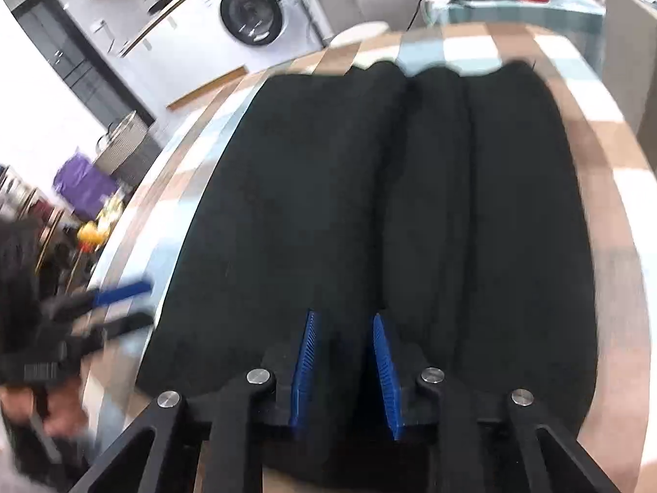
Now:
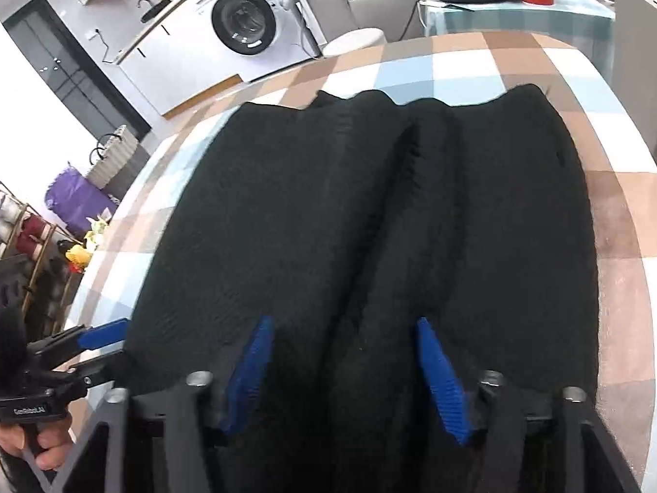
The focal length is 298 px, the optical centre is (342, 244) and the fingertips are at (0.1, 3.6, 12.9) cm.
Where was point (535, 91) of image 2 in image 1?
[519, 61]
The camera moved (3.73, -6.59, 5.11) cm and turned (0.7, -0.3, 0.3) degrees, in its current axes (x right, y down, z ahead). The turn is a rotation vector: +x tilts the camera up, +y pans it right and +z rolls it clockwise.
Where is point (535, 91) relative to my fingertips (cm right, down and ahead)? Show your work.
In image 1: (519, 61)
Lens distortion: too large to triangulate
Estimated depth ≈ 15.8 cm
Right of the camera ≈ 13.7 cm
Down from the camera ≈ -10.9 cm
Offset = (right, down, depth) - fingertips = (13.7, -10.9, 15.8) - (0.1, 3.6, 12.9) = (13.6, -14.5, 2.9) cm
Would the fingertips close on that exact spot? no
